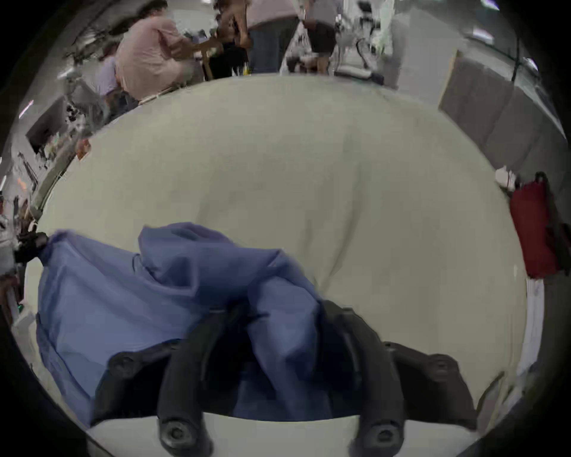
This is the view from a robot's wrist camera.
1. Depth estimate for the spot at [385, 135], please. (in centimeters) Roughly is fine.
Somewhere near 19 cm.
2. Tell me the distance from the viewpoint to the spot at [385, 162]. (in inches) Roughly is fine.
Depth: 6 in.
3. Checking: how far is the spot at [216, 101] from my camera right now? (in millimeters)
It's roughly 232 mm from the lens.
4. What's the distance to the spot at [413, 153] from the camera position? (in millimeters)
Roughly 176 mm from the viewpoint.
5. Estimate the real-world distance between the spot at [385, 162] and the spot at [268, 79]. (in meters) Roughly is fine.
Looks like 0.33 m.
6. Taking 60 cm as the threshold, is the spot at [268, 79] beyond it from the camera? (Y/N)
N.
